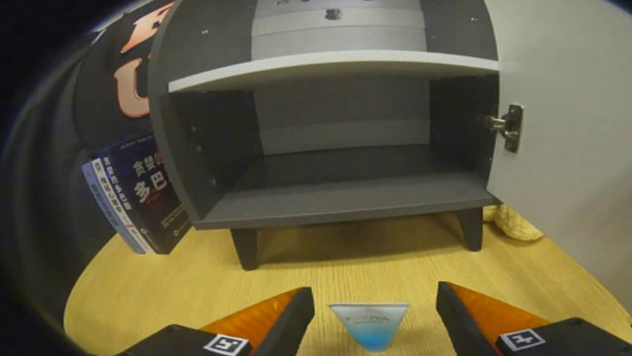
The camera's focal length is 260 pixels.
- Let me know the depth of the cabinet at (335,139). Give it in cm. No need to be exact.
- 48 cm.
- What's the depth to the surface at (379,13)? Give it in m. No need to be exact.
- 0.42 m.
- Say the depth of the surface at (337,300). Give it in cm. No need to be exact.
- 24 cm.
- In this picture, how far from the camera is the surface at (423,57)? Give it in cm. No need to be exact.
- 21 cm.
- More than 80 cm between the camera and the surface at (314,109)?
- No.
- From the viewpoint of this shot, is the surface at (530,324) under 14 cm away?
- Yes.
